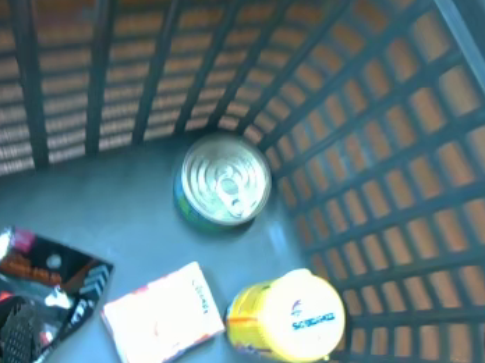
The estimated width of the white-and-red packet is 73 mm.
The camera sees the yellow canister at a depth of 290 mm.
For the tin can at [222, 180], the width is 79 mm.
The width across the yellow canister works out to 57 mm.
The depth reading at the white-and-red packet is 321 mm.
